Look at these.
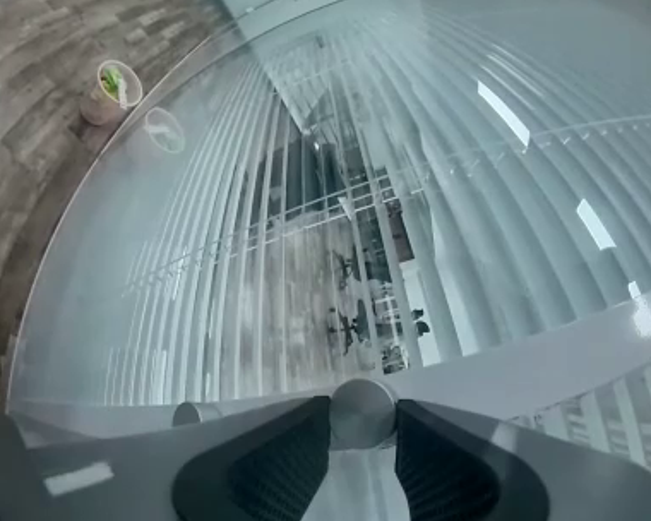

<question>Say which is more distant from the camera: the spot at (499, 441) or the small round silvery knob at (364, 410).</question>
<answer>The small round silvery knob at (364, 410)</answer>
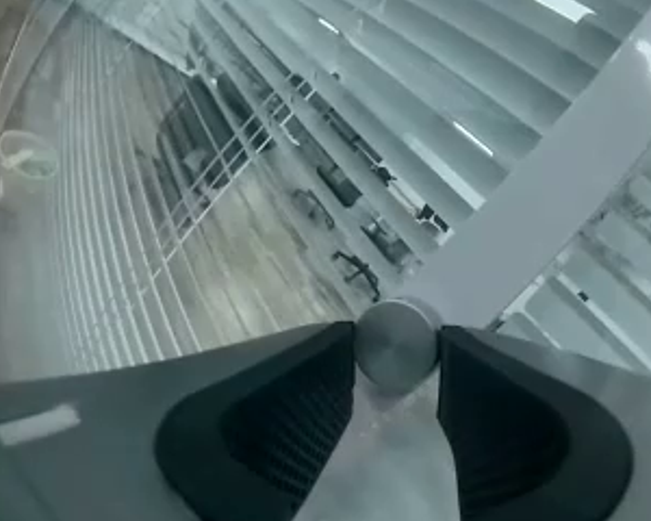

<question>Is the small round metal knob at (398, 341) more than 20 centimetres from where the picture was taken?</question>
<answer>No</answer>
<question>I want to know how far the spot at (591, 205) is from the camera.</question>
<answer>8.8 centimetres</answer>
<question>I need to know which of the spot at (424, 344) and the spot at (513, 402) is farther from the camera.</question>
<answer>The spot at (424, 344)</answer>
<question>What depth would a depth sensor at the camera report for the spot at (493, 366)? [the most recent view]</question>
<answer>7.4 centimetres</answer>
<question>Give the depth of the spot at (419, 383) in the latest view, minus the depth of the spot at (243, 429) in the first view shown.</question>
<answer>3.4 centimetres</answer>
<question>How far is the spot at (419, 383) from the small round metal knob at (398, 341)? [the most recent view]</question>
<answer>1.6 centimetres</answer>
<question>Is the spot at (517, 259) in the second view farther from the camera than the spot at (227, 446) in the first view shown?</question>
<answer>Yes</answer>
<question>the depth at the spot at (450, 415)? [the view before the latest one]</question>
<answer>7.8 centimetres</answer>
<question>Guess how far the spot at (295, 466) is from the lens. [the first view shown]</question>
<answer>8.0 centimetres</answer>
